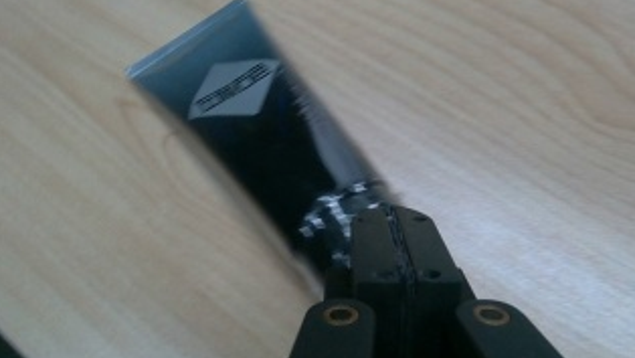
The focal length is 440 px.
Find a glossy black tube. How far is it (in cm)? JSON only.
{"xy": [219, 75], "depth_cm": 16.8}
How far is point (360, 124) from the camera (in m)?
0.18
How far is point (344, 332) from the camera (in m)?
0.07
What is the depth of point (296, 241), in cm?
16.2
